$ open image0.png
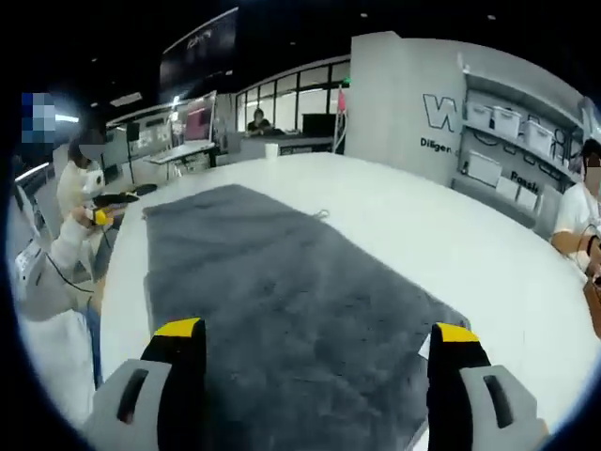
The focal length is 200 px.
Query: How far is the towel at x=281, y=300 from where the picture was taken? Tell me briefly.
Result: Somewhere near 226 mm.
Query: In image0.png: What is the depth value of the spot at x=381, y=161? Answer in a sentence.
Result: It's about 2604 mm away.
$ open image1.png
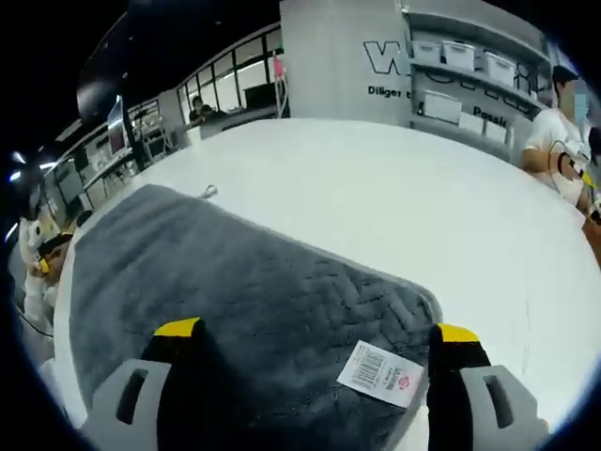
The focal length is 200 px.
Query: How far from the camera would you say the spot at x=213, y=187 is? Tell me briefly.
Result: 332 mm from the camera.
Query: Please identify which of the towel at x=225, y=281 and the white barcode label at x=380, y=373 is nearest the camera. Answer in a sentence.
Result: That would be the white barcode label.
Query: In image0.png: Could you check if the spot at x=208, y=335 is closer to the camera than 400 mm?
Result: Yes.
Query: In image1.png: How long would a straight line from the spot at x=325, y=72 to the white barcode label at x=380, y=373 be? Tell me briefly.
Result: Roughly 2887 mm.
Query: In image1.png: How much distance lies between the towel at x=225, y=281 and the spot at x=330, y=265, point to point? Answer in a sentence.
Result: My estimate is 92 mm.
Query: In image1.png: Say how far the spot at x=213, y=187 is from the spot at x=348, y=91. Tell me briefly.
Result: About 2532 mm apart.
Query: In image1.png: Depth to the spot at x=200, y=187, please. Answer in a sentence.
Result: It's 348 mm away.
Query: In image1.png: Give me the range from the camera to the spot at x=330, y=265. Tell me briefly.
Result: Approximately 165 mm.
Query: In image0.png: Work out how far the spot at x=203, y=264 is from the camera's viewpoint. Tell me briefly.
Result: Looks like 269 mm.
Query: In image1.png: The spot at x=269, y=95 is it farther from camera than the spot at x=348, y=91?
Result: Yes.
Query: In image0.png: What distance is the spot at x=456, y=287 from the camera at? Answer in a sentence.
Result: I'd estimate 249 mm.
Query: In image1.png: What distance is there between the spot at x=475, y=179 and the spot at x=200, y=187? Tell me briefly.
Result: Approximately 574 mm.
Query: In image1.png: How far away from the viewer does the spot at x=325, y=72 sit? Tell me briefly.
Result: Approximately 1972 mm.
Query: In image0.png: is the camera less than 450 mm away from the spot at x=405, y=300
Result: Yes.
